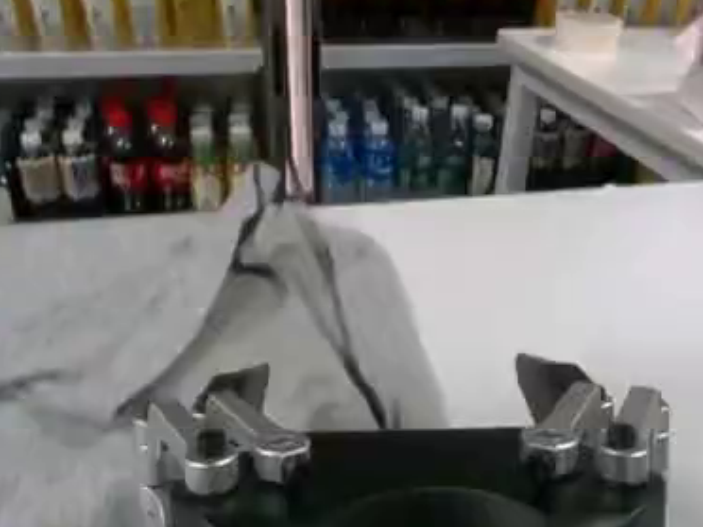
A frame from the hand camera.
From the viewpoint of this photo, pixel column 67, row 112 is 122.1 centimetres away.
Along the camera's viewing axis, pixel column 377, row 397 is 27.8 centimetres out.
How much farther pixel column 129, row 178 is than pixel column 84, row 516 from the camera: 92.3 centimetres.
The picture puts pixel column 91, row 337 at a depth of 30.8 centimetres.
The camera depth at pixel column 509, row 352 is 30.5 centimetres.
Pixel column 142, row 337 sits 30.8 centimetres from the camera.
